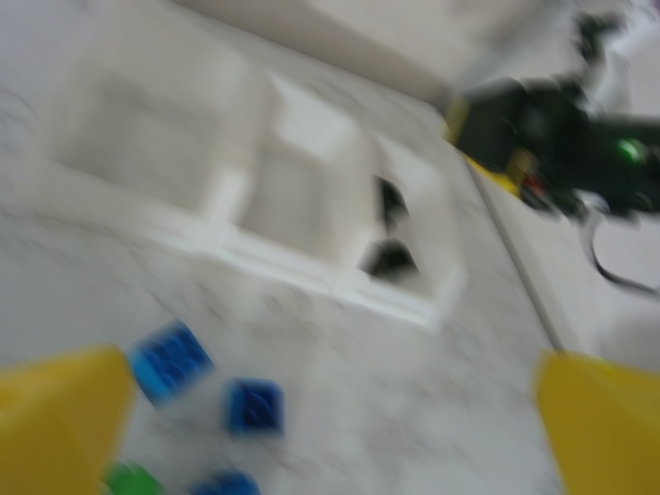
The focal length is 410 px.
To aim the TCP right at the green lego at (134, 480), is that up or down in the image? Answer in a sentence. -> It's down.
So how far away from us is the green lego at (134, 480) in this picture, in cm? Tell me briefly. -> Depth: 20.7cm.
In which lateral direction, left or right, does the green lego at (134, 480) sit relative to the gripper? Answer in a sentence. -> I'd say left.
